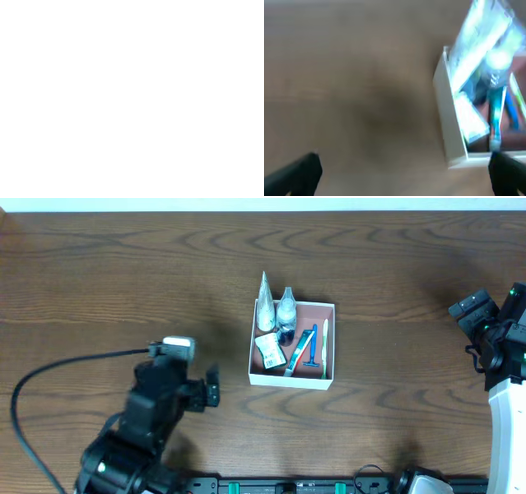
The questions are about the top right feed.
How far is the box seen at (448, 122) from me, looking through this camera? 301 millimeters
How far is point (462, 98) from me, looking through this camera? 339 millimeters
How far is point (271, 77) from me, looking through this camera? 393 millimeters
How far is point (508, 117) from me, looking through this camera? 355 millimeters
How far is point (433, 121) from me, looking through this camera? 352 millimeters
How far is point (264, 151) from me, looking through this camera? 319 millimeters
